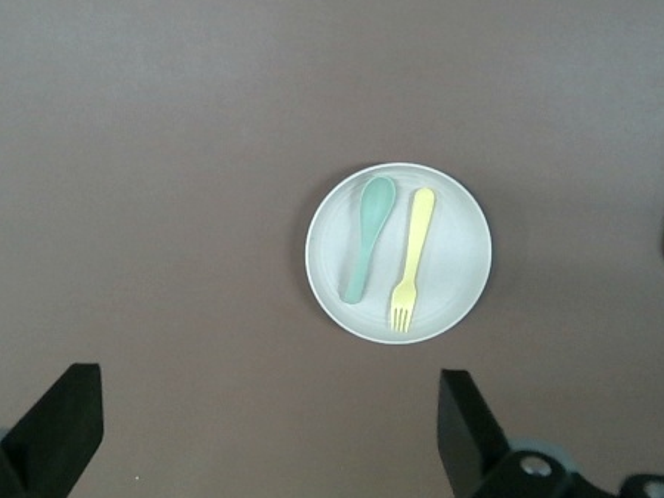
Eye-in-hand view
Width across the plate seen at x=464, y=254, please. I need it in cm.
20.3 centimetres
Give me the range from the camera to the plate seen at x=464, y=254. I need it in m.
0.631 metres
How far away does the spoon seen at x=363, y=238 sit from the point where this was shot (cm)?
62.8 centimetres
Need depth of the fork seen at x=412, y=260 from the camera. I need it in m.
0.629 metres
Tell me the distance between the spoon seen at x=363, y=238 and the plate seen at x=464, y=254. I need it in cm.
11.3 centimetres
